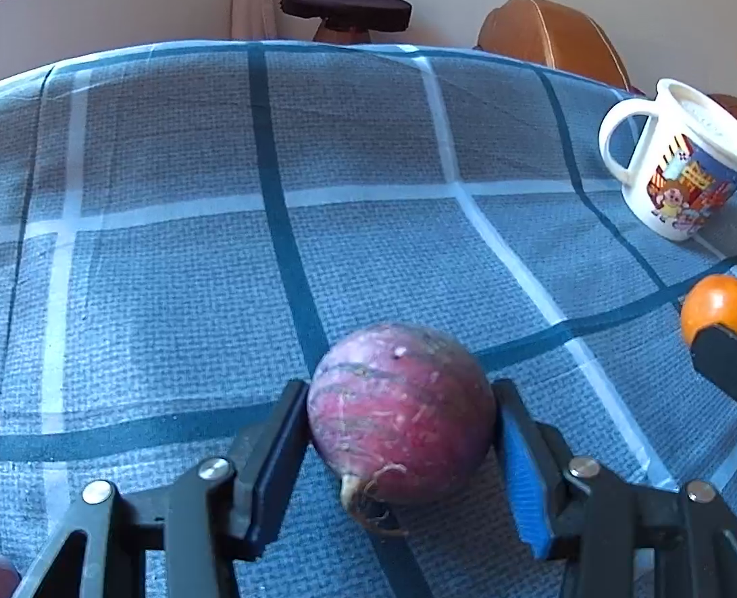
### At which pixel can you see a white cartoon mug, and how far away, in cm? If it isn't there, say 'none'.
677,169, 21.1cm

### Which of these is closer to the viewer: the point at 188,237 or the point at 387,87?
point at 188,237

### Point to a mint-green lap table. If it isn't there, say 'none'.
none

